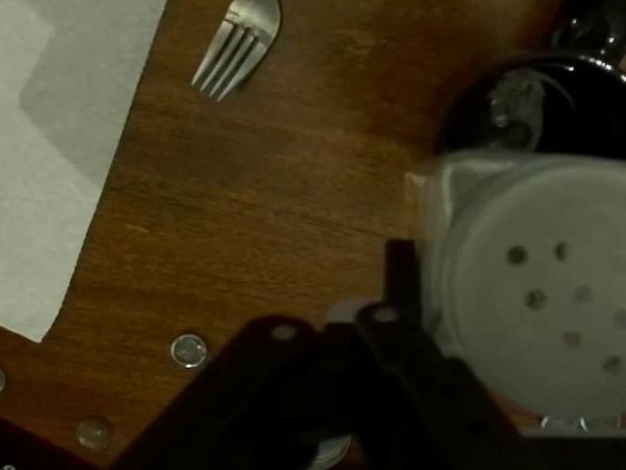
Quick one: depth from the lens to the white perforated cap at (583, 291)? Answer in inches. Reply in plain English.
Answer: The camera is 4.7 inches from the white perforated cap at (583, 291).
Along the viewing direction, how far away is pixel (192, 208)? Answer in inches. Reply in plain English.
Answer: Maybe 13.6 inches.
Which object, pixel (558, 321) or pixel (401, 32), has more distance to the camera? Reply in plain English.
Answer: pixel (401, 32)
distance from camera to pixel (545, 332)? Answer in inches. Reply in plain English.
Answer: It's 4.7 inches away.
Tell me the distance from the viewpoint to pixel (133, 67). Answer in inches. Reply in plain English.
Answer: Approximately 12.9 inches.
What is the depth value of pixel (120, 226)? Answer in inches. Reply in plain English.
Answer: I'd say 13.8 inches.
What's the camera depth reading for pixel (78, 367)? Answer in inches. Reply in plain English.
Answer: Approximately 14.8 inches.
